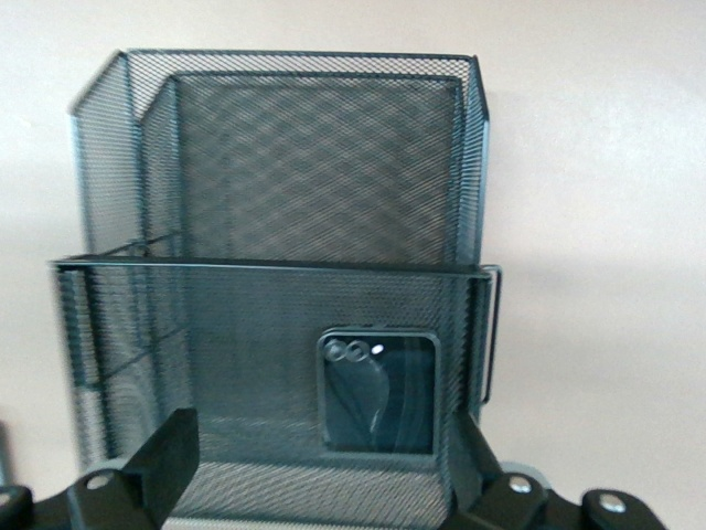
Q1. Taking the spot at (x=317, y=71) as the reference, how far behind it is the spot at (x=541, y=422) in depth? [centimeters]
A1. 6.1 centimeters

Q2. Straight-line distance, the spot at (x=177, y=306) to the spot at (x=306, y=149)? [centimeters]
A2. 18.3 centimeters

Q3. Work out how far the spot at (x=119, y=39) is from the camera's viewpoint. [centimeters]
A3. 35.9 centimeters

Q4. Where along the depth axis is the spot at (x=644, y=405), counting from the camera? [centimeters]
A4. 40.3 centimeters

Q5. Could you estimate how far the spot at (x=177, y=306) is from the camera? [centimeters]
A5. 38.7 centimeters

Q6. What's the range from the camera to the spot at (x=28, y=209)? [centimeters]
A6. 39.2 centimeters

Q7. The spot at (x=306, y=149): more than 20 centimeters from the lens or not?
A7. yes

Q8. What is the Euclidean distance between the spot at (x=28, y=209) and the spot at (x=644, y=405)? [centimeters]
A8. 60.8 centimeters

